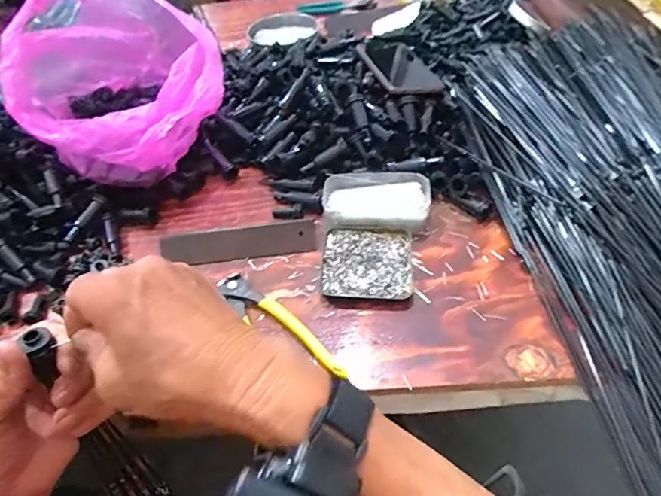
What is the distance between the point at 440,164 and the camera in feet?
1.83

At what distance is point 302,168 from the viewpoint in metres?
0.58

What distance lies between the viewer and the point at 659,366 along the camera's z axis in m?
0.40

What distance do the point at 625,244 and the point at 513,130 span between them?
0.17 meters

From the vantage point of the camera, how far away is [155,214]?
57.9 cm

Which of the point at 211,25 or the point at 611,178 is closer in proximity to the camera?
the point at 611,178

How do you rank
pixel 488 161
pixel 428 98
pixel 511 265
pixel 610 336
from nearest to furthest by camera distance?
1. pixel 610 336
2. pixel 511 265
3. pixel 488 161
4. pixel 428 98

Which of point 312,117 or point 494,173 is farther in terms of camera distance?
point 312,117

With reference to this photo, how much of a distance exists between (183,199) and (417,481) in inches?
18.22

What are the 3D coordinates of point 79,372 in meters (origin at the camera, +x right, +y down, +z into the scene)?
(-0.154, 0.076, 0.288)

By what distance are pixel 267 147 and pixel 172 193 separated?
135 millimetres

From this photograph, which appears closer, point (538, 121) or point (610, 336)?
point (610, 336)

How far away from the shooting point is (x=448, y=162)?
0.56 m

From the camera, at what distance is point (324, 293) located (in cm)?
48.1

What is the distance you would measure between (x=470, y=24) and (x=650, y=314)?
0.51 m

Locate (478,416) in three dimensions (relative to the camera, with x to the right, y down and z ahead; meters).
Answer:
(0.322, 0.366, 1.050)

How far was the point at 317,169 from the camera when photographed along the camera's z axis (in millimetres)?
583

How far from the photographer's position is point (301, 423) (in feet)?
0.72

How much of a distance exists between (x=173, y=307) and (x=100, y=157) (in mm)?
381

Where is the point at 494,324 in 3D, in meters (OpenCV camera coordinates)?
(0.156, 0.072, 0.455)

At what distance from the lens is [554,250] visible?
1.571 ft

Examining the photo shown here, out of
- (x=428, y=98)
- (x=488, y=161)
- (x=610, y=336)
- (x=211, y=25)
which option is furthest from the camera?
(x=211, y=25)

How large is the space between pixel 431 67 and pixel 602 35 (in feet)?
0.75
